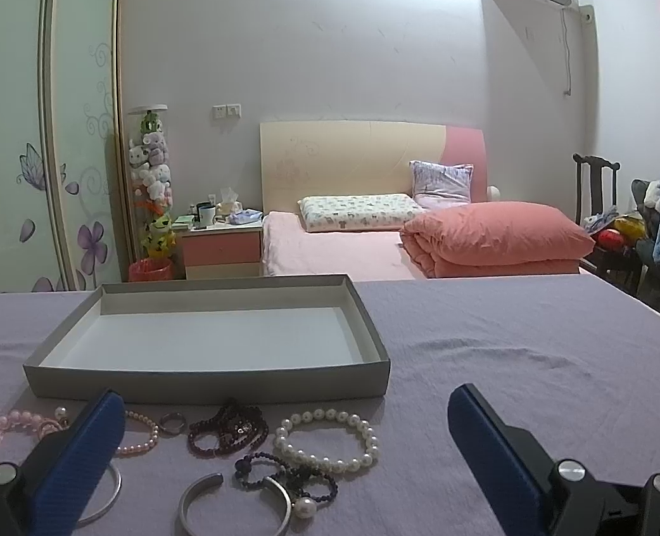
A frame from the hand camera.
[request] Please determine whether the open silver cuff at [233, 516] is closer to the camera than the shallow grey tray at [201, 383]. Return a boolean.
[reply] True
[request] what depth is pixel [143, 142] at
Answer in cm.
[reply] 194.7 cm
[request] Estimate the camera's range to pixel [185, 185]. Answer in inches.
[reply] 88.8 in
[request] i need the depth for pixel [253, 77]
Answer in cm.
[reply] 212.7 cm
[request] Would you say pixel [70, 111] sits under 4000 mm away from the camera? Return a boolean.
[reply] True
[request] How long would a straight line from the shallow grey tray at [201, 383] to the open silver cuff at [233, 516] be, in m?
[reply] 0.116 m
